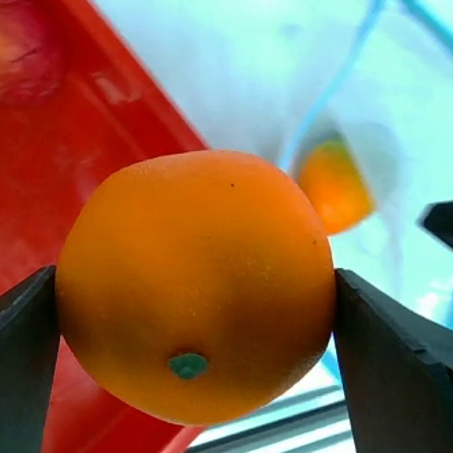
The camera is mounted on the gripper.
1. How far should the jaws open to grab the orange at (196, 291)?
6.8 centimetres
2. Is it the red fruit at (3, 46) or the orange at (196, 291) that's closer to the camera?
the orange
